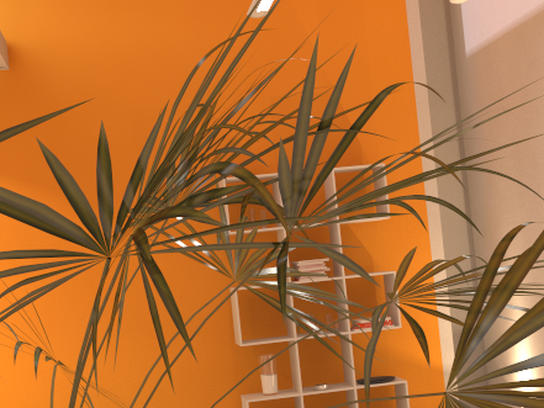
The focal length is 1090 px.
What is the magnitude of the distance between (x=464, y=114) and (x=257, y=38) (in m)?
1.76

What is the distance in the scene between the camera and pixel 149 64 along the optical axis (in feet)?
26.8

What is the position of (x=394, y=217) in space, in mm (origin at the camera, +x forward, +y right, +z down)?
(8322, 931, 105)

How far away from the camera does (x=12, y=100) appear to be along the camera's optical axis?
8.01 meters

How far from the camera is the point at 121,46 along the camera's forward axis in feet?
26.7

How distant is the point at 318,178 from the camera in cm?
234

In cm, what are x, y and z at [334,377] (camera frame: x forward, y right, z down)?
(819, 48, 131)

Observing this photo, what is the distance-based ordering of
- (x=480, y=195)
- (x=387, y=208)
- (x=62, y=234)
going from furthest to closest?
(x=480, y=195) > (x=387, y=208) > (x=62, y=234)

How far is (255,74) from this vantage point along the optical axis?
8255 millimetres

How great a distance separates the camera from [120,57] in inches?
320

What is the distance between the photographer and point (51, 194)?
26.2 feet

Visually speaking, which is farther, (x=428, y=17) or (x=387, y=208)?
(x=428, y=17)

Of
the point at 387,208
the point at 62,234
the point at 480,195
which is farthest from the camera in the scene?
the point at 480,195

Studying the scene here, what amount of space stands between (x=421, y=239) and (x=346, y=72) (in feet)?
20.9

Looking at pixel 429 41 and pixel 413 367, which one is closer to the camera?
pixel 413 367

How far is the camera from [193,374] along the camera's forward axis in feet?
26.4

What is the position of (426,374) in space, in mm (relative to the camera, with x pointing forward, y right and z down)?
(8285, 1180, 1303)

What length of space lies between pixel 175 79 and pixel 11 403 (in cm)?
265

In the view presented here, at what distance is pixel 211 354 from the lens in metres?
8.07

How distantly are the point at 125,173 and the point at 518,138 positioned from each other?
2837 millimetres

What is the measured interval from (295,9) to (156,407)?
3.15 meters

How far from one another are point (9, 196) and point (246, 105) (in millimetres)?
6574
